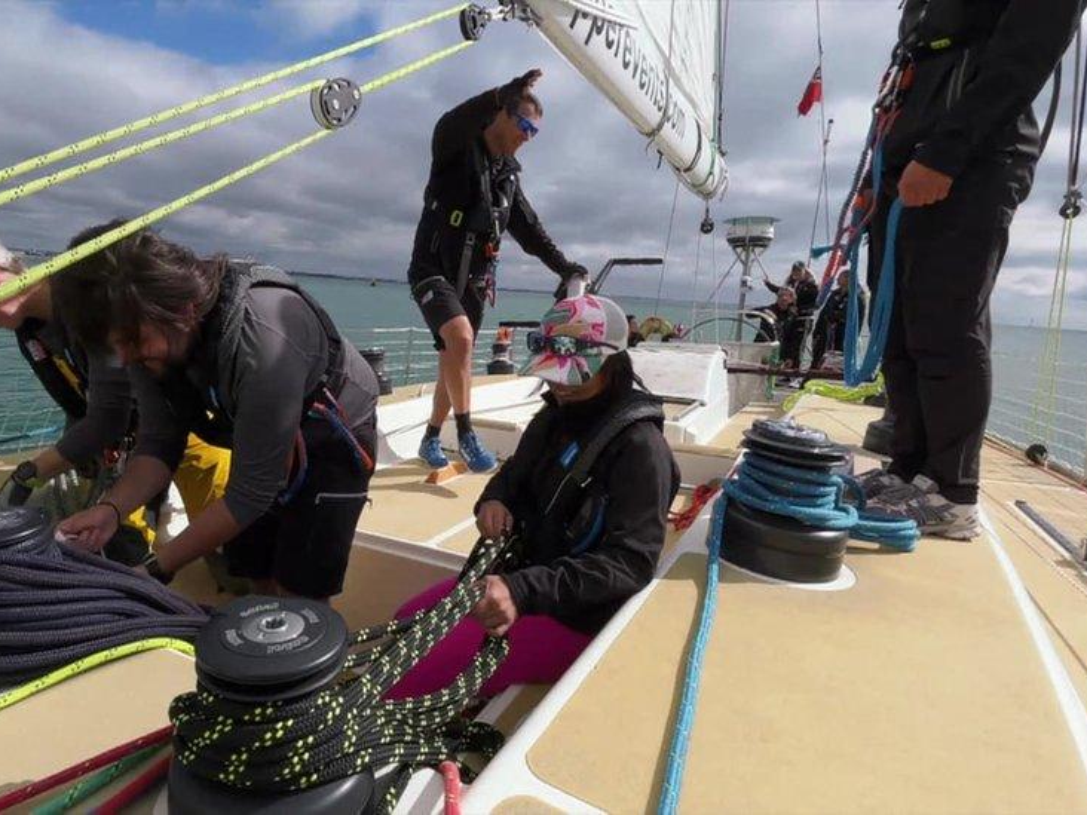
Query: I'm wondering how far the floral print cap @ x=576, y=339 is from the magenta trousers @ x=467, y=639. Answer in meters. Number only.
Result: 0.66
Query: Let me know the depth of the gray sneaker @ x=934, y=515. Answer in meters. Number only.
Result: 1.89
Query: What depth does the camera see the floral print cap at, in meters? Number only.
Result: 1.70
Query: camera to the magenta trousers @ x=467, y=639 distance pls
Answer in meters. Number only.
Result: 1.74
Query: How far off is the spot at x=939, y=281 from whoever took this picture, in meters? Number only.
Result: 1.77
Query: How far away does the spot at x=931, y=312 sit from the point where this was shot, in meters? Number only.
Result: 1.79
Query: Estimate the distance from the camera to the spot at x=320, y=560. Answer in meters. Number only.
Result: 1.95
